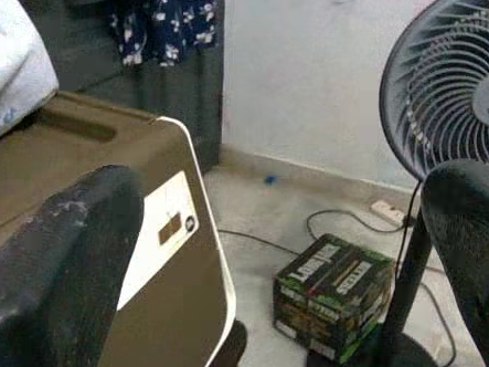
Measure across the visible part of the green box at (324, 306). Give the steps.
Physical size: about 25.2 cm
Edges: (306, 349), (352, 243)
Size in pixels = sqrt((352 - 306)^2 + (349 - 243)^2) = 116 px
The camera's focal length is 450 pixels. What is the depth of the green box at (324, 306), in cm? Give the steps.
Depth = focal length * physical size / size in pixels = 450 * 25.2 / 116 = 97.8 cm
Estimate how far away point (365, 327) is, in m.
0.95
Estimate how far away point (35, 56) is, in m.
0.34
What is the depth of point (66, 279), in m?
0.06
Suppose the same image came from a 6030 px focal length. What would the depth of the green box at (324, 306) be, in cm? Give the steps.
Depth = focal length * physical size / size in pixels = 6030 * 25.2 / 116 = 1310.0 cm
